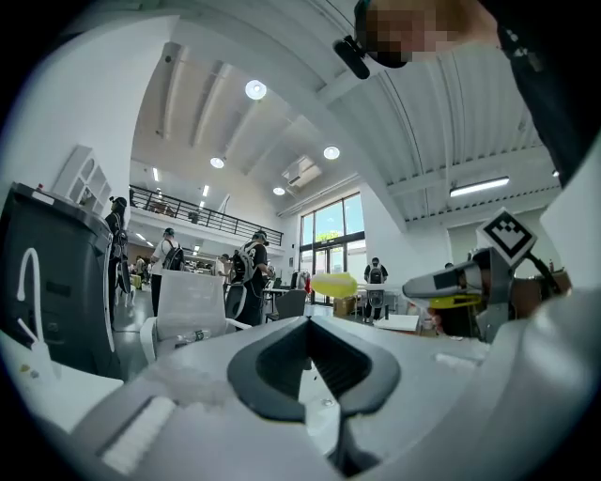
Operator: How far does point column 191, row 156 lie from the point of view of this shot? No need to be exact. Answer in a sentence.
Robot: As far as I can tell, point column 191, row 156 is 4.3 m from the camera.
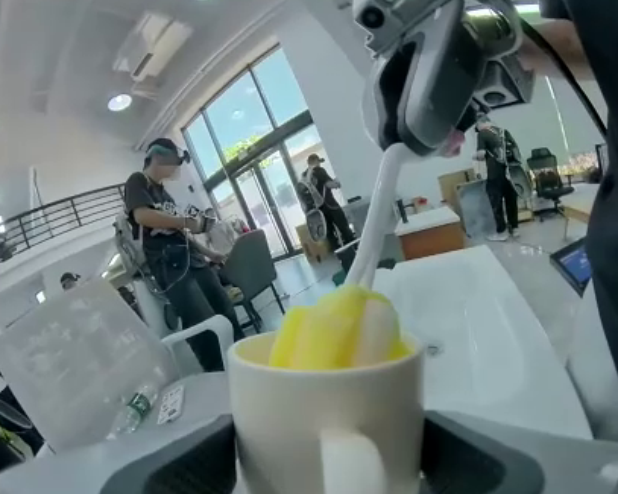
Operator: How far does point column 271, row 145 lie from the point of view of this shot? No need to be exact. Answer in a sentence.
Robot: As far as I can tell, point column 271, row 145 is 4.7 m from the camera.
